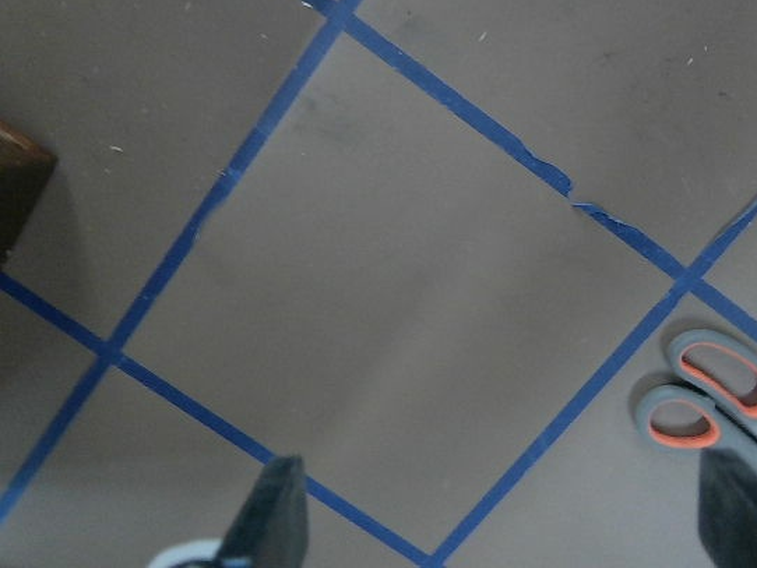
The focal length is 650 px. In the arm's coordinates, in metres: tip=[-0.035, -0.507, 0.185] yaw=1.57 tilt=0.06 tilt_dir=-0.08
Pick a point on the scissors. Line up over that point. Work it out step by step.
Scissors: pixel (740, 422)
Where the gripper would land: (475, 278)
Offset right in the picture ≈ 0.155 m
Offset up in the picture ≈ -0.093 m
Picture right, in the arm's axes = (cos(yaw), sin(yaw)) = (cos(1.57), sin(1.57)) = (0.001, 1.000)
Picture up, in the arm's axes = (-sin(yaw), cos(yaw)) = (-1.000, 0.001)
Move = offset right × picture right + offset up × picture up = 0.155 × (0.001, 1.000) + (-0.093) × (-1.000, 0.001) = (0.093, 0.155) m
New position = tip + move = (-0.035, -0.507) + (0.093, 0.155) = (0.058, -0.352) m
Length of the move = √(0.093² + 0.155²) = 0.181 m
Already lined up (within 0.02 m)? 0.181 ≥ 0.02, so no
